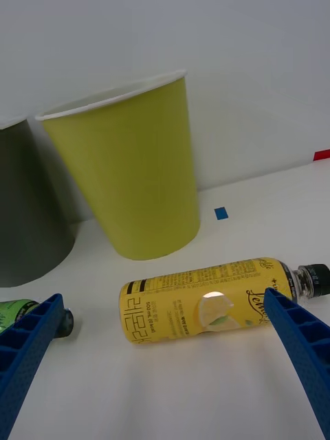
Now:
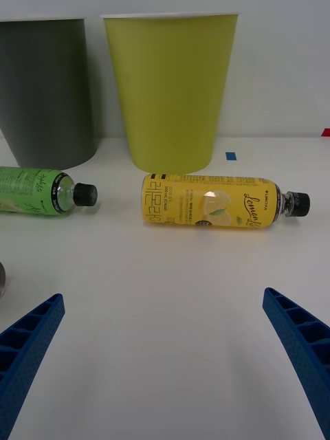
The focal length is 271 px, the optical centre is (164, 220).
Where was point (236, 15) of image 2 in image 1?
[182, 78]
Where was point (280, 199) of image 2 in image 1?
[293, 283]
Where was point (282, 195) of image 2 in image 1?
[293, 274]
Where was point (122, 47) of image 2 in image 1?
[64, 145]
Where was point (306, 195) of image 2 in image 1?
[324, 266]
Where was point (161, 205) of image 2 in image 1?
[147, 327]
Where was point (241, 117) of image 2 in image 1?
[221, 165]
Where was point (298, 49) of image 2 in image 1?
[261, 85]
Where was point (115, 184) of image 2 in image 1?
[97, 286]
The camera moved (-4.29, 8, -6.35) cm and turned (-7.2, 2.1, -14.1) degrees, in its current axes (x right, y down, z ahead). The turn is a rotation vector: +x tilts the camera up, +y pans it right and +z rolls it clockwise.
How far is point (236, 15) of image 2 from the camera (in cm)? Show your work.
Match in image 1: (182, 78)
Lens distortion: too large to triangulate
Depth by eye ≈ 35.6 cm
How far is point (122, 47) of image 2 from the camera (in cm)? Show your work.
Match in image 1: (64, 145)
Lens distortion: small
Corrected for the turn = (64, 145) rotated by (7.2, -2.1, 14.1) degrees = (74, 80)
Disparity in x = 74 - 122 = -48 px
Pixels from centre = 74 - 164 = -90 px
Depth = (focal length · move right - pixels from centre · move ahead) / disparity = (271 · (-4.29) - (-90) · (-6.35)) / (-48) = (-1162.59 - 571.5) / (-48) = -1734.09 / (-48) = 36.1 cm
